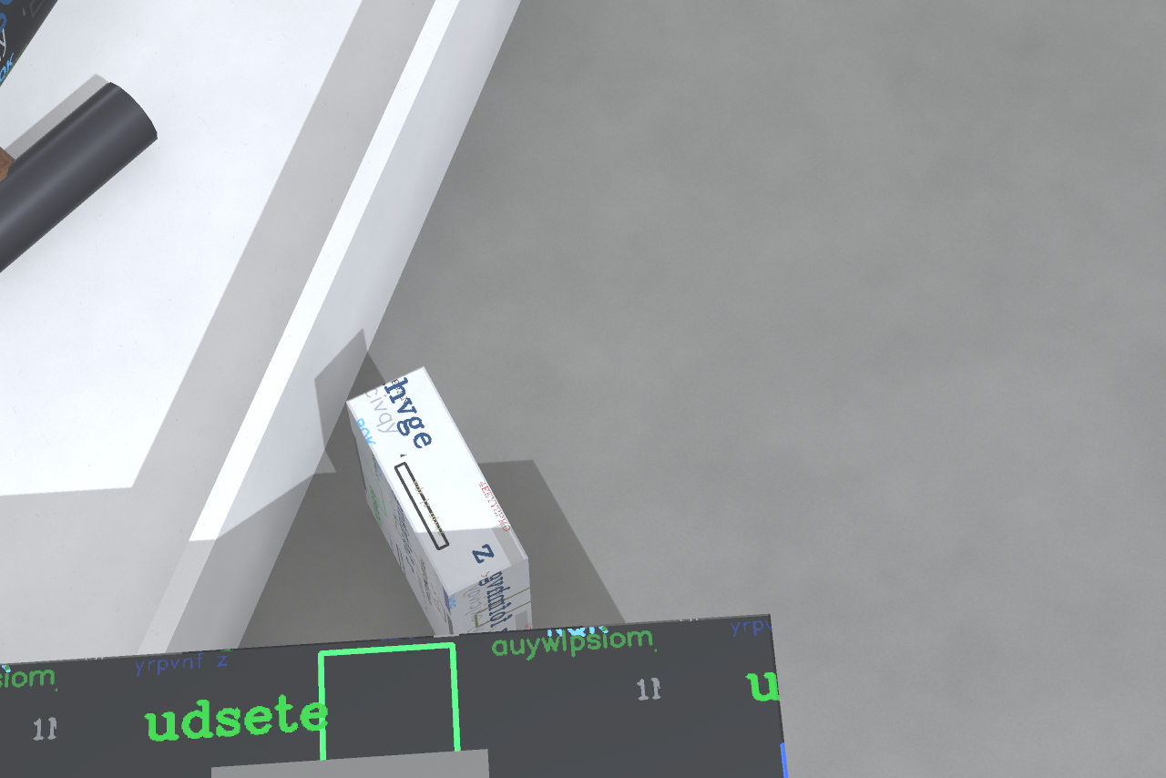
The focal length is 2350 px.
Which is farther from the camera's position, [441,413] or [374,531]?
[374,531]

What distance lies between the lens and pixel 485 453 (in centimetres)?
81.1

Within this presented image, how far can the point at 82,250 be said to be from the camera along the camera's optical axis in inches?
33.17

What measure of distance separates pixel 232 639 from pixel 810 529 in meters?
0.197

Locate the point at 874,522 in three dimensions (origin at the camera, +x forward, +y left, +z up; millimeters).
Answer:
(799, -99, -45)

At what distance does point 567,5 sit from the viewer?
0.892 m

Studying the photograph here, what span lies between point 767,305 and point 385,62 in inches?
6.79

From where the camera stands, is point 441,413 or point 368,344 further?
point 368,344

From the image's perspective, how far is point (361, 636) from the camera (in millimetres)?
782

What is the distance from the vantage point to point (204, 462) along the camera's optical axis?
806mm

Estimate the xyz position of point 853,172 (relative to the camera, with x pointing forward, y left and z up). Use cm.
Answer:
(86.0, -9.9, 7.9)

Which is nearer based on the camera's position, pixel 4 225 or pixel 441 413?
pixel 441 413

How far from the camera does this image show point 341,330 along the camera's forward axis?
0.784m

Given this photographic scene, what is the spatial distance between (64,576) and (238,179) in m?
0.162

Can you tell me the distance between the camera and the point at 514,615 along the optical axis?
2.439 feet

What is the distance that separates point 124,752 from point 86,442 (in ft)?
0.812

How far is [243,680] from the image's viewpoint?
23.14 inches

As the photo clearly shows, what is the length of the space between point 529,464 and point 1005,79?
0.776 feet

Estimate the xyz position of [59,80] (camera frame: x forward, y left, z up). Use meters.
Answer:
(0.874, 0.195, 0.115)

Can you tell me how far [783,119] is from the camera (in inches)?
34.25
